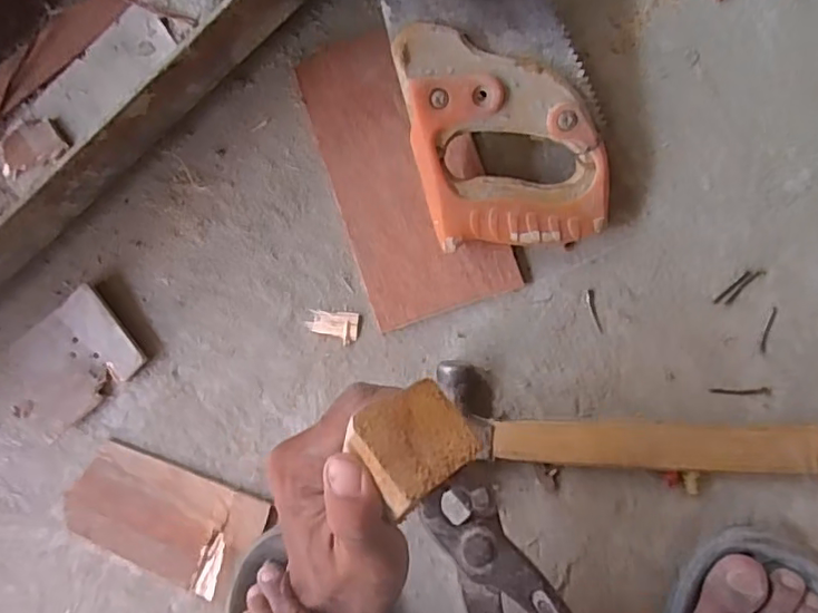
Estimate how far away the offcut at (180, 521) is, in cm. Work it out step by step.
Edges: (82, 474), (244, 555)
Real size: about 13.4 cm
Size in the image = sqrt((244 - 82)^2 + (555 - 474)^2) = 181 px
Focal length: about 640 px
Depth = focal length * real size / size in the image = 640 * 13.4 / 181 = 47.4 cm
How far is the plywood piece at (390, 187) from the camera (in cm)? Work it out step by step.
Edges: (359, 36), (451, 309)
Real size: about 19.7 cm
Size in the image = sqrt((451 - 359)^2 + (309 - 36)^2) = 288 px
Depth = focal length * real size / size in the image = 640 * 19.7 / 288 = 43.8 cm
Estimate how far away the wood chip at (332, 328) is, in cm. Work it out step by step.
Edges: (304, 323), (359, 330)
Real size: about 3.9 cm
Size in the image = sqrt((359 - 304)^2 + (330 - 323)^2) = 55 px
Depth = focal length * real size / size in the image = 640 * 3.9 / 55 = 45.4 cm
